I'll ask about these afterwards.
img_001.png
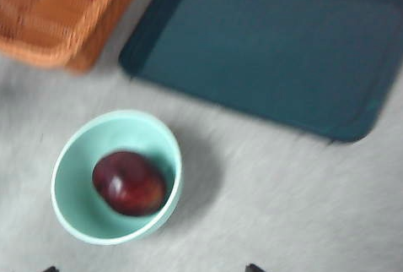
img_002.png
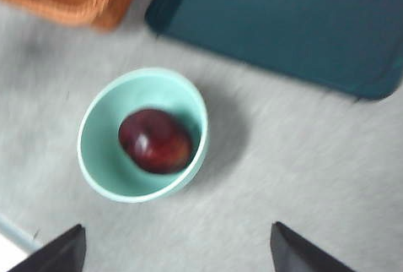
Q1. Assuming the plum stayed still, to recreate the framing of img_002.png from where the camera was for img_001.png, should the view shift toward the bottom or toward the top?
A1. toward the bottom

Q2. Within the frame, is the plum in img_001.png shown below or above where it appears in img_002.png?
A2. below

